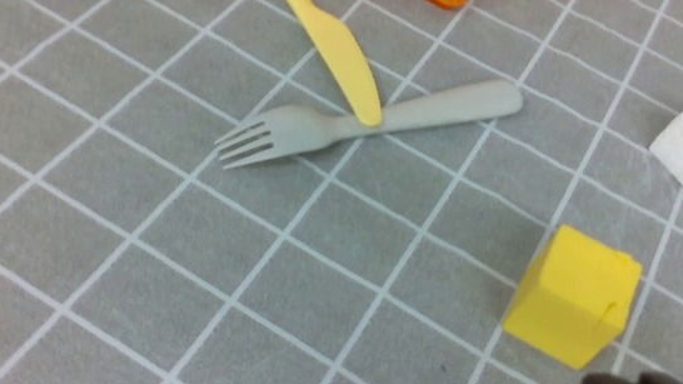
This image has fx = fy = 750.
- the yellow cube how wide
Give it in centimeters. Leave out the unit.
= 4.3
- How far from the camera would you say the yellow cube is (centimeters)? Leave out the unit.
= 28.3
